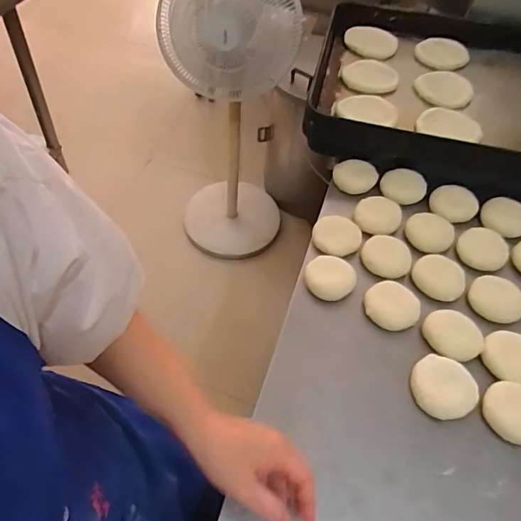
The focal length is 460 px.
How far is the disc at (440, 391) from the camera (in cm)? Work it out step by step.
Edge pixels: (409, 387), (478, 387)
Real size ~ 8.1 cm
Size in the image = 478 - 409 = 69 px
Distance from the camera = focal length * real size / size in the image = 460 * 8.1 / 69 = 54.0 cm
